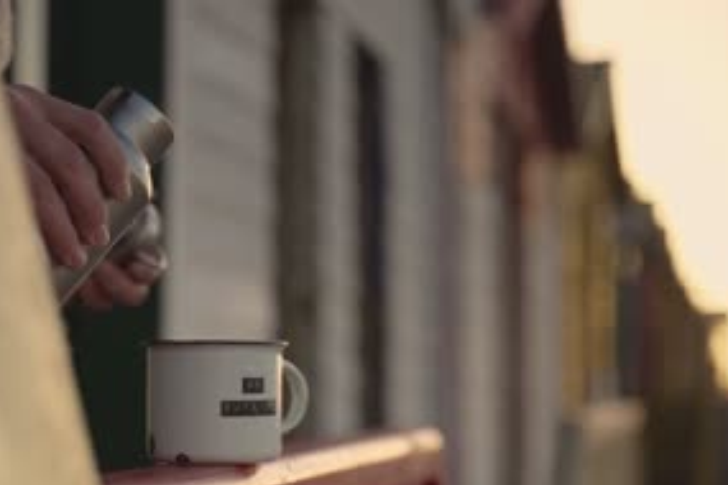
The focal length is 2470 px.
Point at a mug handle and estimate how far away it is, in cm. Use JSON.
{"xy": [295, 396], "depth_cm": 184.2}
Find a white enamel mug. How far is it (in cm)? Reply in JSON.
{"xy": [220, 402], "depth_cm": 166.6}
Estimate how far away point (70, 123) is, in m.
1.376
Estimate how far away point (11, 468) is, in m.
0.931
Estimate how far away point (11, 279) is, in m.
0.954
